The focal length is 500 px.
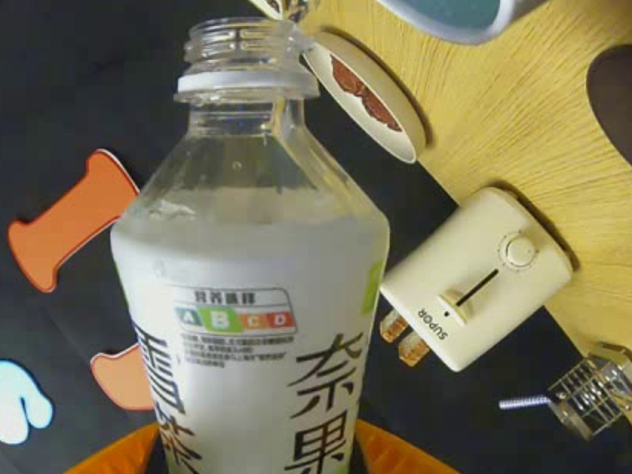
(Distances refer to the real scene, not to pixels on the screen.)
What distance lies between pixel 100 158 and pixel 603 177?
29.24 inches

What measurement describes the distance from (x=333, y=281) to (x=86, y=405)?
2.809ft

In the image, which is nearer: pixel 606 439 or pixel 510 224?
pixel 510 224

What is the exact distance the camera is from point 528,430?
67.8 cm

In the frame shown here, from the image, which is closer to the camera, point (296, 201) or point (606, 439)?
point (296, 201)

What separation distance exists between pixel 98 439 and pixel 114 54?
0.79 metres

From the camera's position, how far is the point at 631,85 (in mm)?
175

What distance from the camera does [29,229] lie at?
2.598ft

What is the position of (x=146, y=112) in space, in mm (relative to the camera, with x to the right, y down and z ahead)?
(-273, -232, 761)

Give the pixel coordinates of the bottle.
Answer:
[255,365]

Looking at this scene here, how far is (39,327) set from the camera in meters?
0.79

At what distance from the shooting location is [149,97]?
76.1 centimetres

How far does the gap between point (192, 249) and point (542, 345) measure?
716 mm

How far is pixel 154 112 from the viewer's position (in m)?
0.76

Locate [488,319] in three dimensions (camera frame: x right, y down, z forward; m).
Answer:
(0.137, 0.075, 0.377)

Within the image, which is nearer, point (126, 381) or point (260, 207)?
point (260, 207)

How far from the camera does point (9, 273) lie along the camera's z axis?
0.80 m

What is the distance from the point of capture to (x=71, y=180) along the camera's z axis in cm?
78.2
